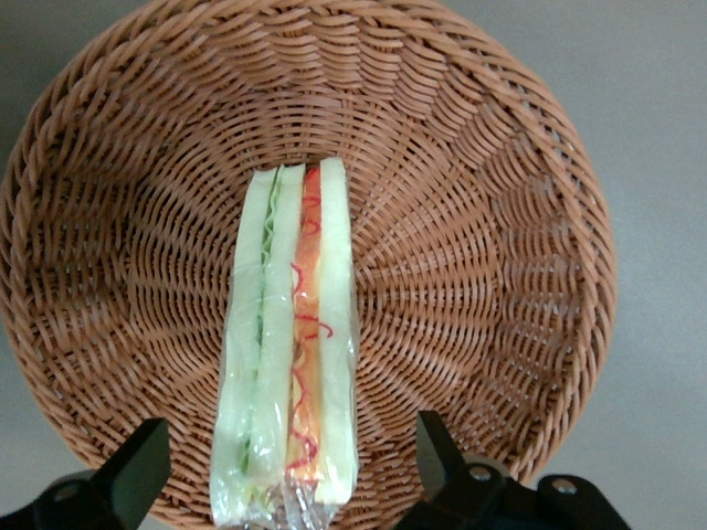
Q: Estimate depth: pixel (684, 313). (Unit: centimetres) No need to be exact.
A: Maybe 26 centimetres.
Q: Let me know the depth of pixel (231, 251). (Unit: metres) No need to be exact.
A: Depth: 0.24 metres.
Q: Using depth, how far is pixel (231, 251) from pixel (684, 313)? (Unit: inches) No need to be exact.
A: About 11 inches.
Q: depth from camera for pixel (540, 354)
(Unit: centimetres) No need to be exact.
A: Depth: 22 centimetres.
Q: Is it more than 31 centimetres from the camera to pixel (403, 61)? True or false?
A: false
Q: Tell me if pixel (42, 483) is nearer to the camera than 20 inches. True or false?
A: true
